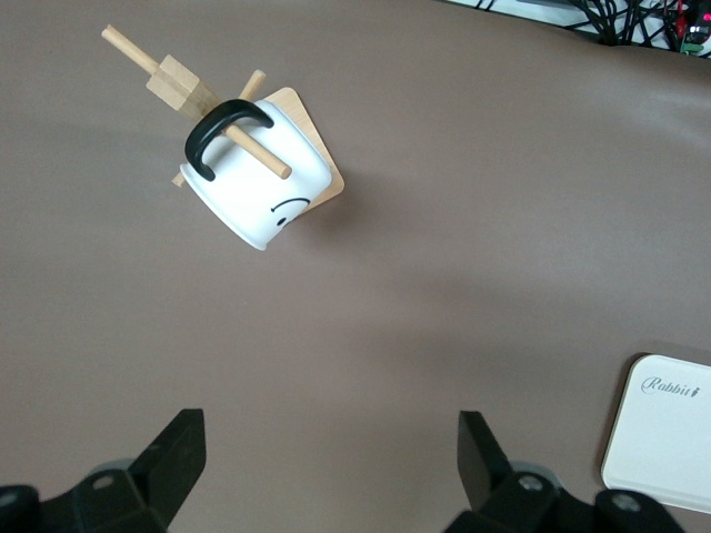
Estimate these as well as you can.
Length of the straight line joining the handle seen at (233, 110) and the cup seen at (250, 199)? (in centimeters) 6.3
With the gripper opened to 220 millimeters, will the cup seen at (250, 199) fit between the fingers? yes
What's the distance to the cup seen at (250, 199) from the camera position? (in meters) 0.316
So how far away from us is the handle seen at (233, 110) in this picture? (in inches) 11.2
